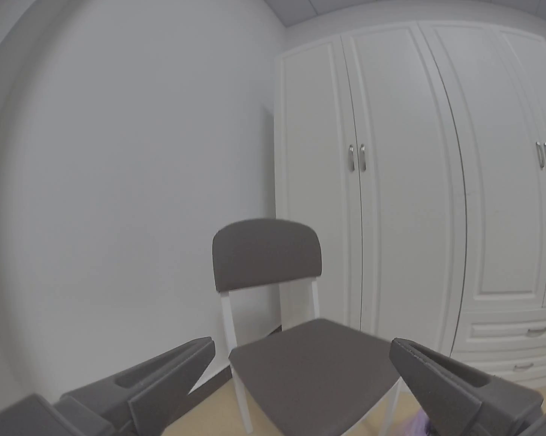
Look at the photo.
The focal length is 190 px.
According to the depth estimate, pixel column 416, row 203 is 598 millimeters from the camera.
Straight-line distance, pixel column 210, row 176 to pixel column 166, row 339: 727 millimeters.
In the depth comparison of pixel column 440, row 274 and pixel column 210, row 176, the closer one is pixel column 440, row 274.
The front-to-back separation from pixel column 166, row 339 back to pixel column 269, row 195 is 639 millimeters.
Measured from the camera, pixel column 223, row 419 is 539 millimeters away.
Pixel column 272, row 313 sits 1144 millimeters from the camera.
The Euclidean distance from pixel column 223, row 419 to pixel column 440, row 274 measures 1048 millimeters.
